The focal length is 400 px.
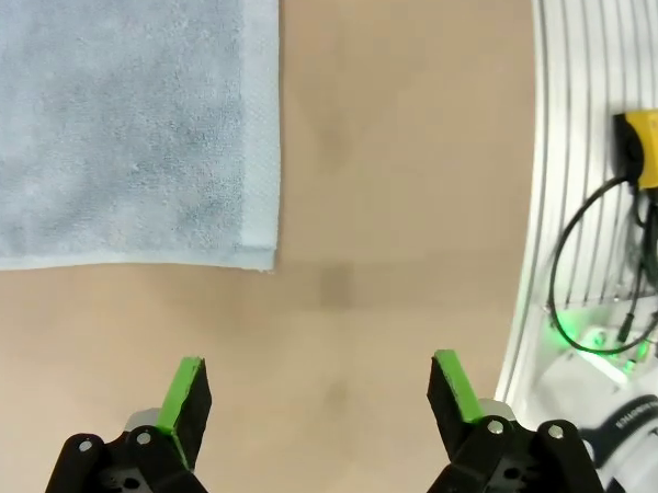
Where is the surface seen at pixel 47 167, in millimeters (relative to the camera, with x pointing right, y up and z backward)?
(-153, 45, -176)

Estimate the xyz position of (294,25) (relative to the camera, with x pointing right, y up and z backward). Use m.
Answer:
(-0.016, 0.108, -0.173)

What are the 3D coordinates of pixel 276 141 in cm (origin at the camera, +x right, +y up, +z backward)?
(-2.5, 5.1, -18.9)

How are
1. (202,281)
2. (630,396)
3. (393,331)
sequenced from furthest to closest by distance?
1. (630,396)
2. (393,331)
3. (202,281)

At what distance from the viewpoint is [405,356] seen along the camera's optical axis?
0.230 m

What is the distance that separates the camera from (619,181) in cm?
35.4

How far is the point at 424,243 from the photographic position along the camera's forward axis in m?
0.211

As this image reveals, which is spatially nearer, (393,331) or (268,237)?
(268,237)

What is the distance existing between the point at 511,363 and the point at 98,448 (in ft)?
1.437

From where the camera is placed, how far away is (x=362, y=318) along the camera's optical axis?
0.721 feet

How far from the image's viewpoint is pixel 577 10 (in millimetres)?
307

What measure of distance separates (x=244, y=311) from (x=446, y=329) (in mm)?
119

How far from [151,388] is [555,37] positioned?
0.461 metres

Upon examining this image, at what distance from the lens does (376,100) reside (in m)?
0.188

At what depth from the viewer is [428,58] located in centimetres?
18.4

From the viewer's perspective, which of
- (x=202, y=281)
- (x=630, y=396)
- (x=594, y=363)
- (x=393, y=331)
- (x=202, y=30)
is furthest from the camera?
(x=594, y=363)

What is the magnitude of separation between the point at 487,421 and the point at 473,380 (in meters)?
0.159

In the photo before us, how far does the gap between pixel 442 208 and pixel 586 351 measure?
0.318 m

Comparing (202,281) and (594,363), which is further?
(594,363)

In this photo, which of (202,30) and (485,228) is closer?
(202,30)

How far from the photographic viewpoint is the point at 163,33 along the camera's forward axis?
0.166 meters

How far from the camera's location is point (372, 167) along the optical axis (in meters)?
0.197

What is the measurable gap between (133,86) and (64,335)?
0.155m
